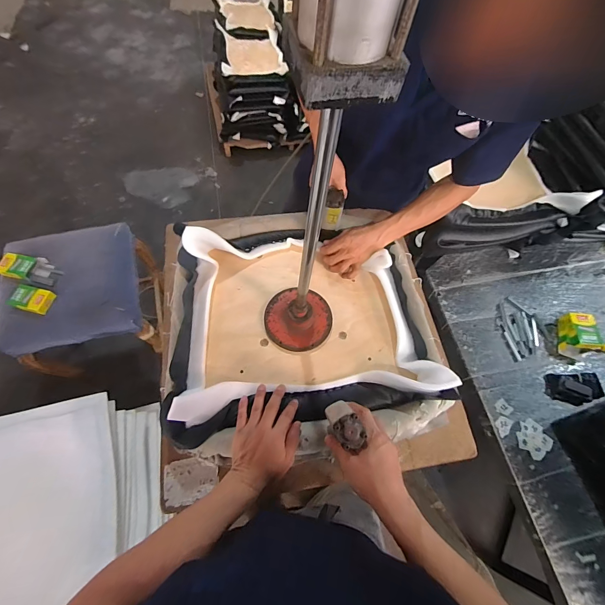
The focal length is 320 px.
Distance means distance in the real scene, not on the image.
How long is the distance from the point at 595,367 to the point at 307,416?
1036 millimetres

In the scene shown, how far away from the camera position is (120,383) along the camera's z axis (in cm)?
181.2

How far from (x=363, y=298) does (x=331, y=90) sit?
1.827ft

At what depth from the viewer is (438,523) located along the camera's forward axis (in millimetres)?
1244

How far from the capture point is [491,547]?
1423mm

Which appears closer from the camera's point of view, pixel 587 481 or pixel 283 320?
pixel 283 320

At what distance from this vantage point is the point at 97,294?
1.19 metres

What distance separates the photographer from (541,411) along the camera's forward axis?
986 mm

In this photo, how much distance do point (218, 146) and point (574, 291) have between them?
7.783ft

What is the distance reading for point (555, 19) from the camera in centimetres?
41.2

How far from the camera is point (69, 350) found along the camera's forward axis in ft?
5.38

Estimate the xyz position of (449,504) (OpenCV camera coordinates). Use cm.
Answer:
(71.1, 97.8, 156.7)

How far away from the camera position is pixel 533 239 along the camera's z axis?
4.035 ft

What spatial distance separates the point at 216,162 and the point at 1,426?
2.05 m

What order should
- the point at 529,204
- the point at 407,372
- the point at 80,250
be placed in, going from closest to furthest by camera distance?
the point at 407,372 → the point at 529,204 → the point at 80,250

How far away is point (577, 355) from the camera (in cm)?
107.3

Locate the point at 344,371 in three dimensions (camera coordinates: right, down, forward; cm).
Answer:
(8.6, 14.3, 66.9)

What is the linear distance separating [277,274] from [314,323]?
0.15 meters

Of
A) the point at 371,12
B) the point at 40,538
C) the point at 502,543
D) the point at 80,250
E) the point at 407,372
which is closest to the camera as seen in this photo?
the point at 371,12

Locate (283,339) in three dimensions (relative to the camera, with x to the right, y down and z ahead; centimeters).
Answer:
(-3.9, 7.9, 67.8)

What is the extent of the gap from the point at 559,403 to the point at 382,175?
0.90 metres

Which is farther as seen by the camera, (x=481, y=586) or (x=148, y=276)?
(x=148, y=276)

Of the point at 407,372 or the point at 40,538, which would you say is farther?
the point at 40,538
